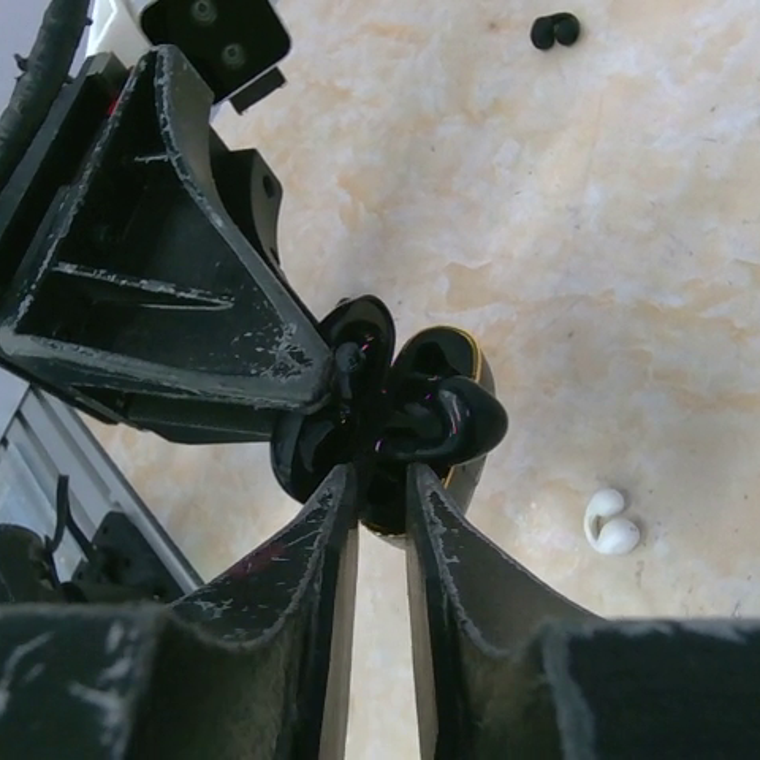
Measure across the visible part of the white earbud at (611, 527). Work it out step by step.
True size ≈ 2.7 cm
Endpoints: (611, 490), (611, 553)
Size in pixels = 553 - 490 = 63 px
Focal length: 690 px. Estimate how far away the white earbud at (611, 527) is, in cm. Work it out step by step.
Depth = focal length · true size / size in pixels = 690 · 2.7 / 63 = 29.6 cm
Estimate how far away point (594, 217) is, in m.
0.34
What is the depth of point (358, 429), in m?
0.16
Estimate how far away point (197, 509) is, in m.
0.46
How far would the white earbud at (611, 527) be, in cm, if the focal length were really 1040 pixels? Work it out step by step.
Depth = focal length · true size / size in pixels = 1040 · 2.7 / 63 = 44.6 cm
